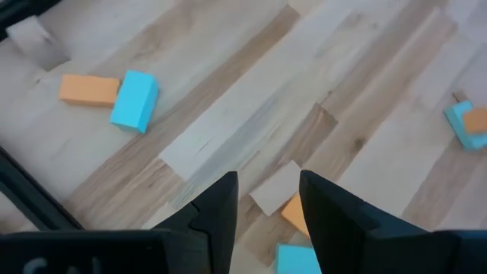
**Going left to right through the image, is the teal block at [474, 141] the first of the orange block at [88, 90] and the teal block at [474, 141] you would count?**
no

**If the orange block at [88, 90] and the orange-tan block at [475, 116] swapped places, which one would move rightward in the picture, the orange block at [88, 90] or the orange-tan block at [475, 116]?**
the orange block

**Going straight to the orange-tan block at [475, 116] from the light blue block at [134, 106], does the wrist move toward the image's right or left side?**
right

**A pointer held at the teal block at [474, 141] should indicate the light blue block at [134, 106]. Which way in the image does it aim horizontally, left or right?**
left

